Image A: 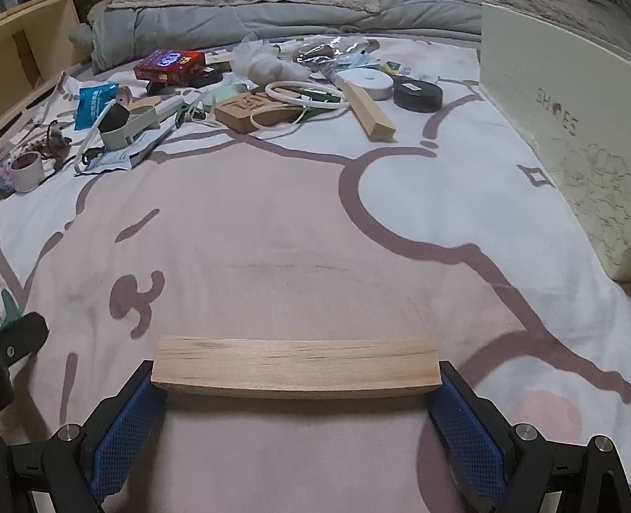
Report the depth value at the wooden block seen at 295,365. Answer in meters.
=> around 0.099 m
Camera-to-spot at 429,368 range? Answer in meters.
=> around 0.098 m
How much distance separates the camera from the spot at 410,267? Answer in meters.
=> around 0.143 m
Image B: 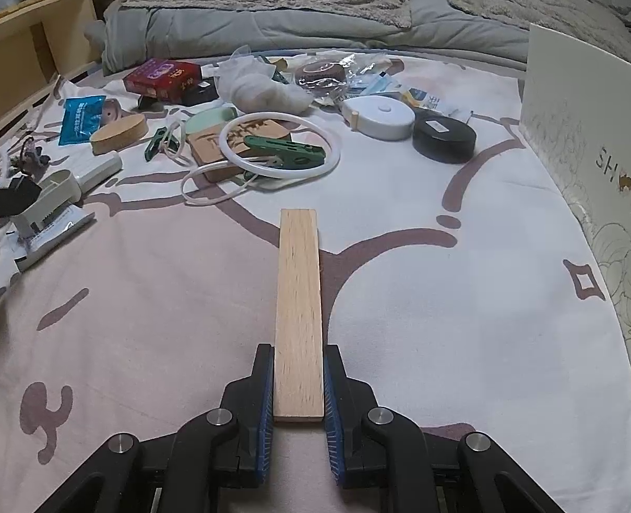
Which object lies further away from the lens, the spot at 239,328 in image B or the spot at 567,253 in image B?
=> the spot at 567,253 in image B
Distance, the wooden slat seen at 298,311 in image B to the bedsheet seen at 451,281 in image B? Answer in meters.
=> around 0.069 m
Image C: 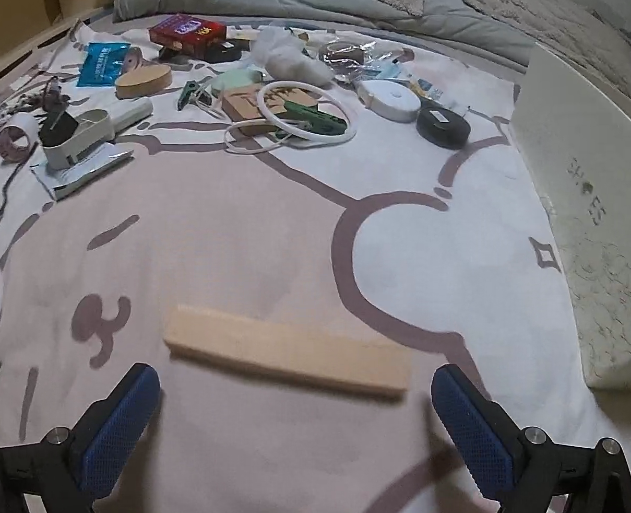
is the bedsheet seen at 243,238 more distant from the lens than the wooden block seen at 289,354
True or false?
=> true
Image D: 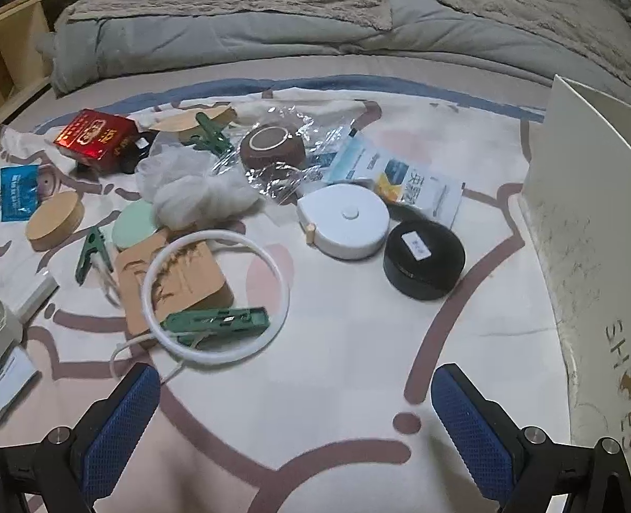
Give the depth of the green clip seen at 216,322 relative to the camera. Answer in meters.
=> around 0.155 m
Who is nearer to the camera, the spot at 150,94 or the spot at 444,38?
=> the spot at 150,94
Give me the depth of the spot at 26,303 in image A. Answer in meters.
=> around 0.142 m
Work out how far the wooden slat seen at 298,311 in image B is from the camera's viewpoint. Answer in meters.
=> around 0.117 m
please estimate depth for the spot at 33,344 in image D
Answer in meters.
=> around 0.155 m
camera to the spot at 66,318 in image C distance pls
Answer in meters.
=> around 0.121 m
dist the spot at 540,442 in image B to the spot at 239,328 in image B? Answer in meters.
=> around 0.123 m
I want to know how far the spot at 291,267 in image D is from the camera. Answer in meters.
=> around 0.193 m
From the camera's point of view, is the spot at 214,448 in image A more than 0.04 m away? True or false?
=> true
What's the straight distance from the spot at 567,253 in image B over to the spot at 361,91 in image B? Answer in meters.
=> around 0.215 m
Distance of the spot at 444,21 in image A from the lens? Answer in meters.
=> around 0.574 m
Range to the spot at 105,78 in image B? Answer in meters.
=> around 0.566 m
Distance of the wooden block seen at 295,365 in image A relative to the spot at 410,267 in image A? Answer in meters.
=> around 0.073 m
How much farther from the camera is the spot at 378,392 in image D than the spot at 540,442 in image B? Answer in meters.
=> 0.064 m
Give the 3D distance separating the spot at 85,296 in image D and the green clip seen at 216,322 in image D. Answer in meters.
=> around 0.113 m
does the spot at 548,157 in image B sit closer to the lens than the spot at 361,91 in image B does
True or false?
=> true
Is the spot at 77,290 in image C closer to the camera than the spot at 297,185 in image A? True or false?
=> true
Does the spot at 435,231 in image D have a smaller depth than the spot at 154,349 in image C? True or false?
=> false
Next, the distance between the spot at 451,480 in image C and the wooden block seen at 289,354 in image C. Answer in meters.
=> around 0.087 m
